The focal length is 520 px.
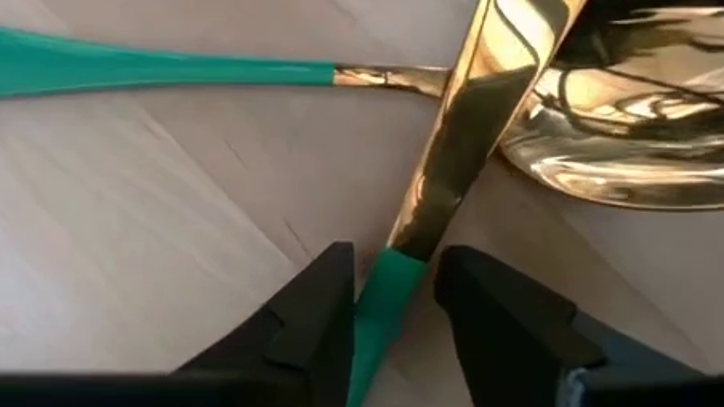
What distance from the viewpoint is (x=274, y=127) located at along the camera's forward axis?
100mm

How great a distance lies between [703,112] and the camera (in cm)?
8.9

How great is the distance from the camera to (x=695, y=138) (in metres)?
0.089

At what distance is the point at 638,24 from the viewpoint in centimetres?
8.9

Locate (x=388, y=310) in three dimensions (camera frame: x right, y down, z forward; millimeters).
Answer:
(5, 20, 99)

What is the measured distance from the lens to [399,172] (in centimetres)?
9.8

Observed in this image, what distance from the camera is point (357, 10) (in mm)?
95

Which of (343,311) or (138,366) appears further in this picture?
(138,366)

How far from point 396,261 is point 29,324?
0.263ft

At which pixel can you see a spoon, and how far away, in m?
(679, 85), 0.089 m

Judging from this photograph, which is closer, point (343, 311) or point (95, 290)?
point (343, 311)

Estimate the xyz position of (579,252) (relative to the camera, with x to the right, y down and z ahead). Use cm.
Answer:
(3.9, 0.9, 9.5)

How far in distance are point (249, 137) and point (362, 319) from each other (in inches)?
1.63

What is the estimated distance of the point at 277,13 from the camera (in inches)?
3.84

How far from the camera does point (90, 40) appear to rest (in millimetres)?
104

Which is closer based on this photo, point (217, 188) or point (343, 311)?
point (343, 311)

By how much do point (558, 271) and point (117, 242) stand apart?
8.7 cm

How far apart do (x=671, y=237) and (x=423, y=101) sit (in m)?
0.050
